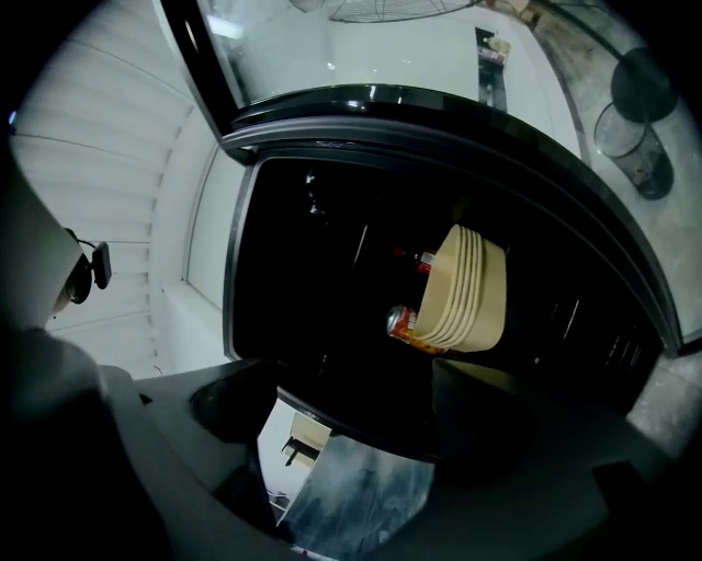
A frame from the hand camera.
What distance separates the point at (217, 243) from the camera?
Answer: About 1051 mm.
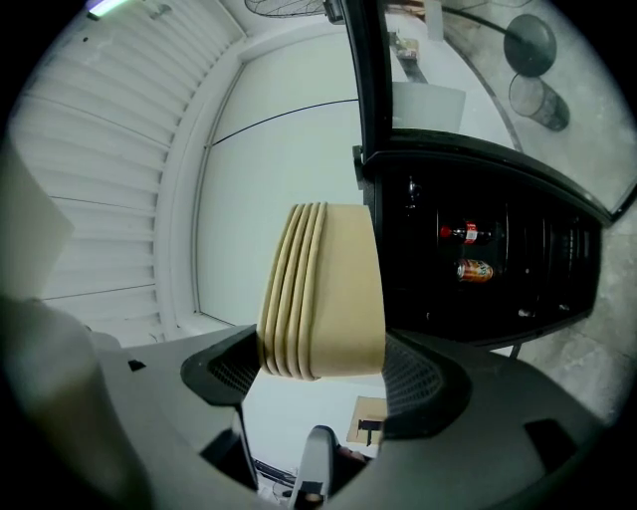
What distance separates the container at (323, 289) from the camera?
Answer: About 83 mm.
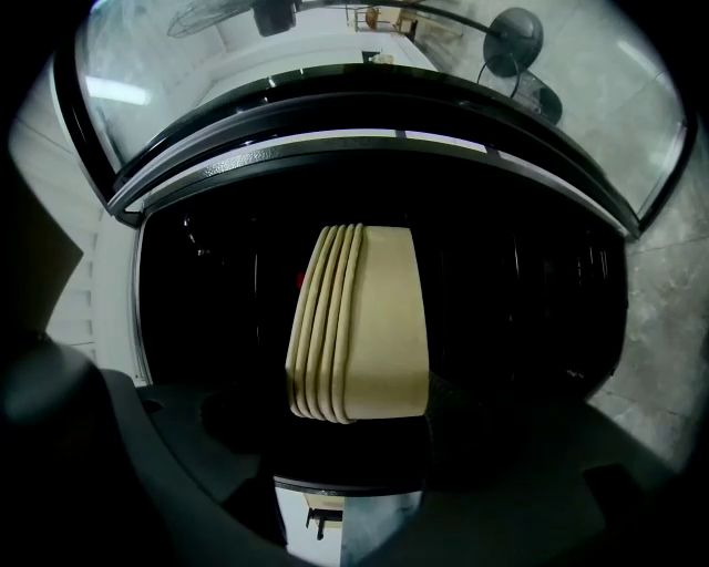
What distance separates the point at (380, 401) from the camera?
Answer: About 65 mm.
